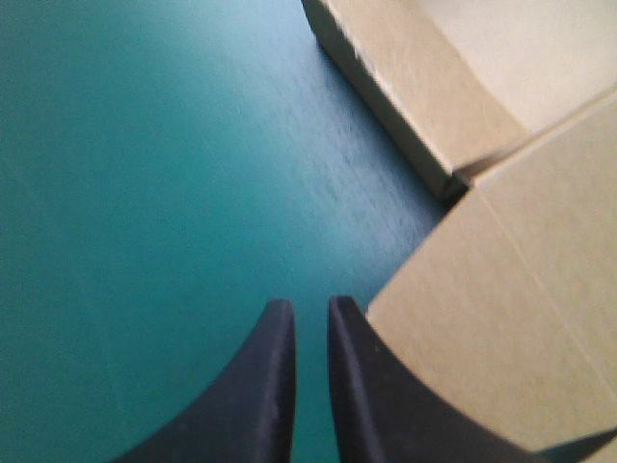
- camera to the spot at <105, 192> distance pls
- Approx. 420 millimetres
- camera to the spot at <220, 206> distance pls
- Approx. 394 millimetres
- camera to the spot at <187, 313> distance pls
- Approx. 381 millimetres
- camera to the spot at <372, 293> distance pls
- Approx. 354 millimetres
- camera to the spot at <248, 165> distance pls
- Approx. 397 millimetres
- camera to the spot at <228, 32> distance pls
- Approx. 429 millimetres
